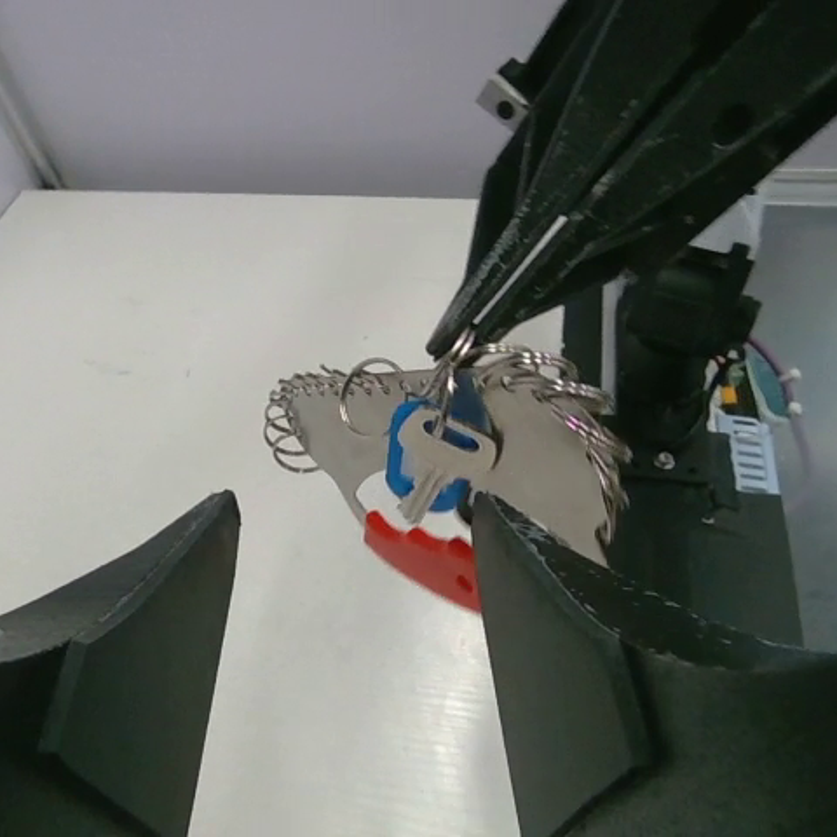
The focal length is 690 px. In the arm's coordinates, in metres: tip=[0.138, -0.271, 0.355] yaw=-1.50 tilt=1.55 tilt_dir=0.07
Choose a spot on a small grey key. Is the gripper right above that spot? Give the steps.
Small grey key: pixel (438, 462)
Spot straight below the gripper: (427, 797)
Gap right in the image ≈ 0.020 m
Gap up in the image ≈ 0.022 m
Image right, in the arm's axes = (cos(yaw), sin(yaw)) = (cos(-1.50), sin(-1.50)) = (0.071, -0.997)
Image up, in the arm's axes = (-sin(yaw), cos(yaw)) = (0.997, 0.071)
Move = gap right × image right + gap up × image up = 0.020 × (0.071, -0.997) + 0.022 × (0.997, 0.071) = (0.023, -0.018) m
New position = tip + move = (0.138, -0.271) + (0.023, -0.018) = (0.161, -0.289) m
Distance to move = √(0.023² + (-0.018)²) = 0.029 m
Lined up (within 0.02 m)? 0.029 ≥ 0.02, so no
